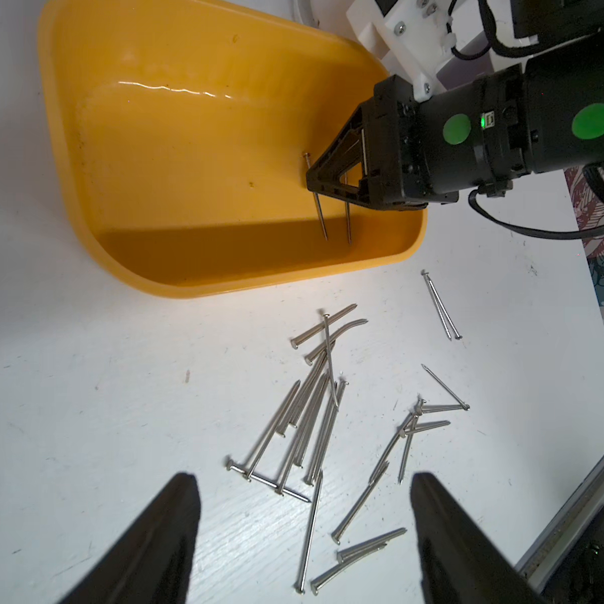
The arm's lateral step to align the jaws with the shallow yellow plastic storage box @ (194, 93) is 84 millimeters to the left.
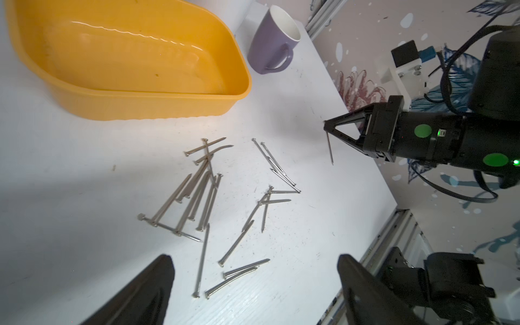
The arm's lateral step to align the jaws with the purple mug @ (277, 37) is 39 millimeters to the right.
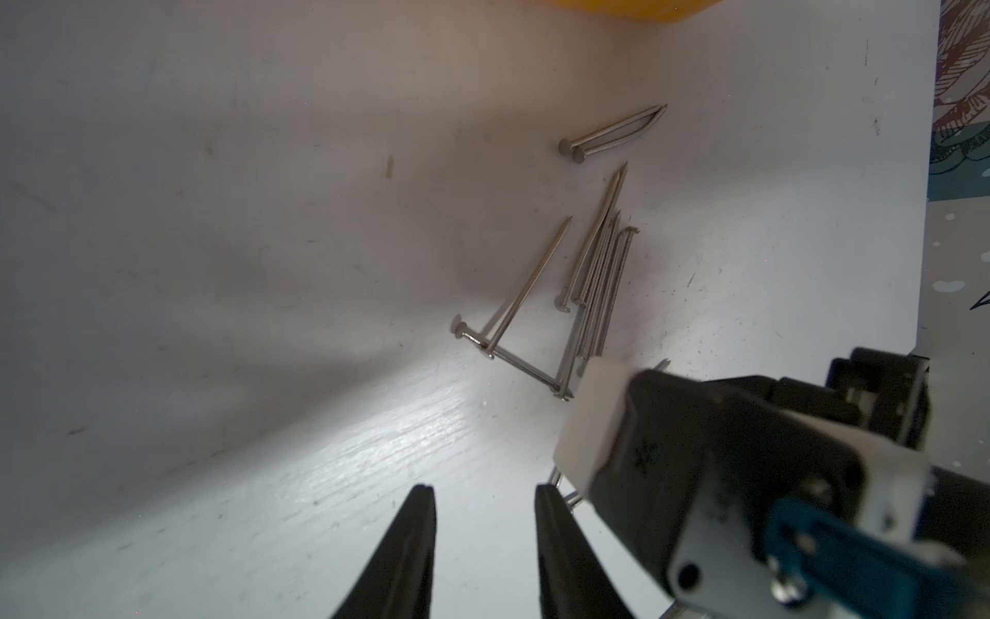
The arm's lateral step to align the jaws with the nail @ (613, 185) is 63 millimeters to the right.
